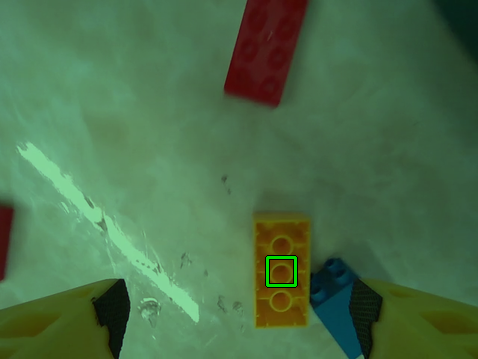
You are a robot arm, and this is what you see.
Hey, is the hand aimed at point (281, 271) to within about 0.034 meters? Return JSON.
{"answer": false}
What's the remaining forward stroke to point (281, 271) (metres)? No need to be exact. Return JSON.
{"answer_m": 0.06}
